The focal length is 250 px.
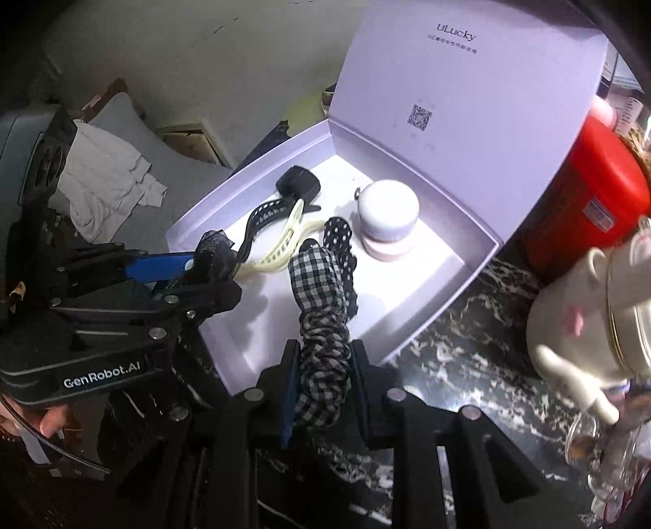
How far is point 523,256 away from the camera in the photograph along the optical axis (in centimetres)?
20.5

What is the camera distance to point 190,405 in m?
0.20

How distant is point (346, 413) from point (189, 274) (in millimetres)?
162

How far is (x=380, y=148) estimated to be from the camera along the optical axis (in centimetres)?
21.8

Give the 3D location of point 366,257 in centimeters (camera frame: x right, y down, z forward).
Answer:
(3.9, -0.7, 23.4)

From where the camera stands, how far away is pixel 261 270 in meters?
0.24

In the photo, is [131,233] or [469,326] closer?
[469,326]

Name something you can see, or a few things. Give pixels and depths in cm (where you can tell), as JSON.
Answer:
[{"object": "white teapot", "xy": [586, 325]}, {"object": "cream clip", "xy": [284, 244], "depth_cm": 23.6}, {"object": "red container", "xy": [590, 203]}, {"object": "black mesh-bow hair clip", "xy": [213, 252]}, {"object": "white-and-pink jar", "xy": [388, 214], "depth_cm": 18.3}, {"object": "black-and-white gingham hair clip", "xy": [322, 292], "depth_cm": 12.1}]

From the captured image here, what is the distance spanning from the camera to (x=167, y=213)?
70.3 cm

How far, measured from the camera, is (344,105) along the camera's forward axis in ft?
0.75

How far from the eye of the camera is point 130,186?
606mm

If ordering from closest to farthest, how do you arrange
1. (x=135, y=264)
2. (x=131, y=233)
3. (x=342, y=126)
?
(x=135, y=264) → (x=342, y=126) → (x=131, y=233)

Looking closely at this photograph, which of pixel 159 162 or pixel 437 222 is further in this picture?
pixel 159 162

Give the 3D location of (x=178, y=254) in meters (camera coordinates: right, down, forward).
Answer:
(-0.102, -0.009, 0.154)

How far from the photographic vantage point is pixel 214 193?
239 millimetres

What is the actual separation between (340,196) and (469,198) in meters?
0.14

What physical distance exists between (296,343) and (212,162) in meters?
0.93

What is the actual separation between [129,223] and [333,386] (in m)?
0.86
